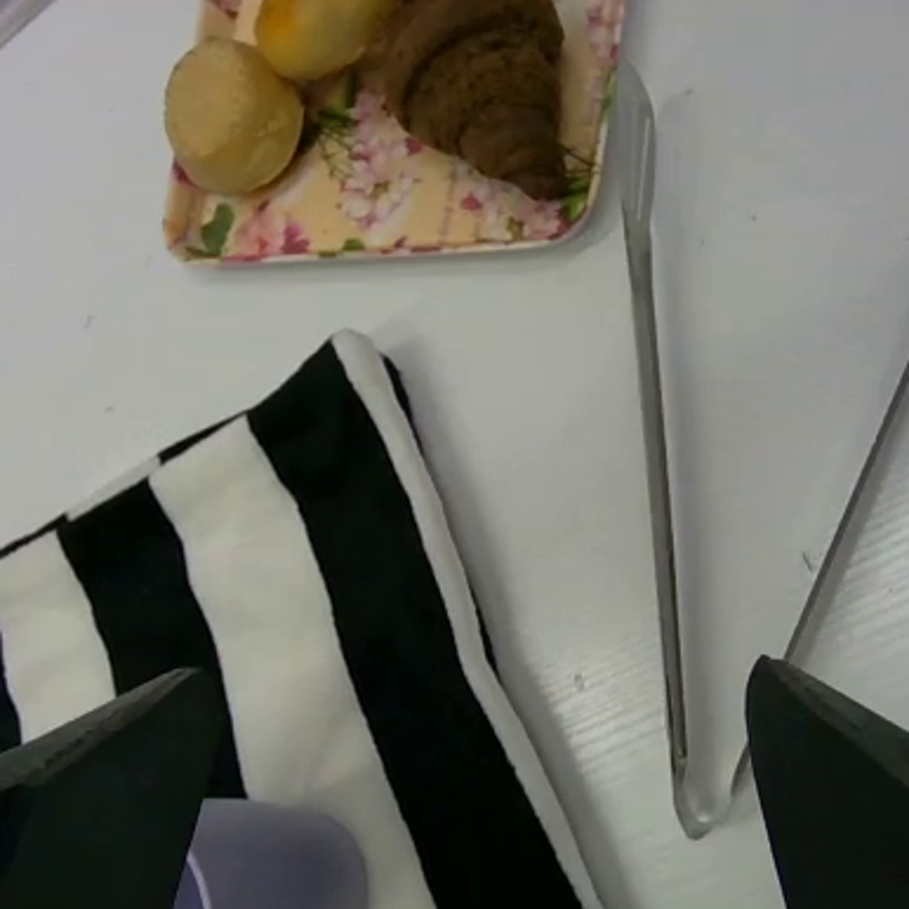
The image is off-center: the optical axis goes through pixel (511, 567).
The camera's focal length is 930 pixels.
With the camera at the origin and axes x right, y down, z forward, what are the coordinates of the brown twisted pastry in cm?

(-1.6, -18.5, 33.6)

